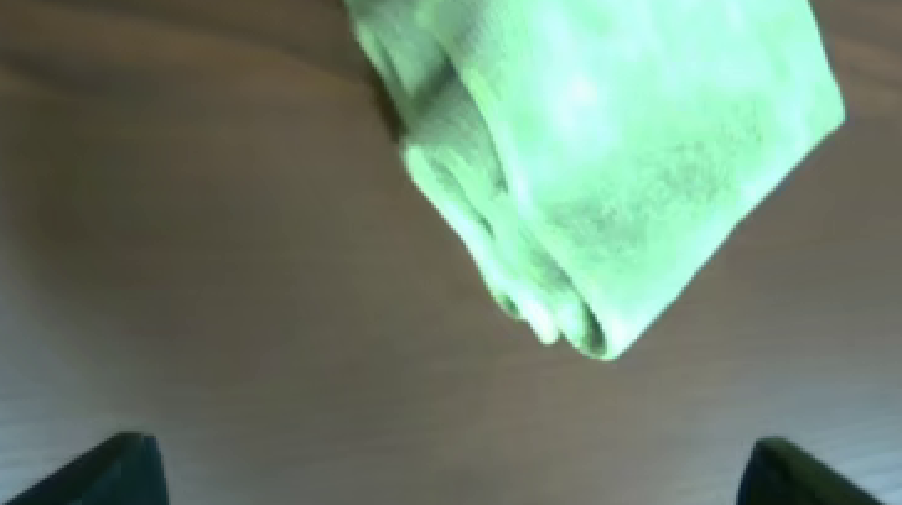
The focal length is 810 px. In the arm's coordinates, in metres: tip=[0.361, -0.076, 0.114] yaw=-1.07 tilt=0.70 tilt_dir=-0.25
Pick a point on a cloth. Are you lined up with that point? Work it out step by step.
Cloth: at (578, 1)
Where the gripper would land if lowered vertically: (193, 336)
Gap right in the image ≈ 0.092 m
Gap up in the image ≈ 0.090 m
Image right, in the arm's axes = (cos(yaw), sin(yaw)) = (cos(-1.07), sin(-1.07)) = (0.480, -0.877)
Image up, in the arm's axes = (-sin(yaw), cos(yaw)) = (0.877, 0.480)
Move = gap right · image right + gap up · image up = 0.092 · (0.480, -0.877) + 0.090 · (0.877, 0.480) = (0.123, -0.037) m
Target = tip + move = (0.361, -0.076) + (0.123, -0.037) = (0.484, -0.113) m
Length of the move = √(0.123² + (-0.037)²) = 0.128 m
Lined up (within 0.02 m)? 0.128 ≥ 0.02, so no
